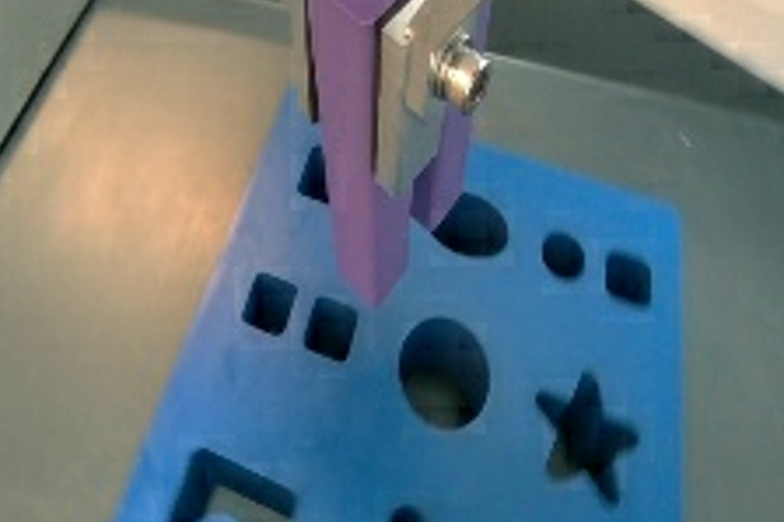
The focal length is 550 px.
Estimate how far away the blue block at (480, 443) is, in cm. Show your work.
True span ~ 23.2 cm
Endpoints: (175, 367), (681, 494)
Span in pixels = sqrt((681 - 175)**2 + (494 - 367)**2) = 522 px
Distance = focal length * true span / span in pixels = 550 * 23.2 / 522 = 24.4 cm
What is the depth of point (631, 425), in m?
0.249
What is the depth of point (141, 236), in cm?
35.4
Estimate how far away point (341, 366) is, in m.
0.262
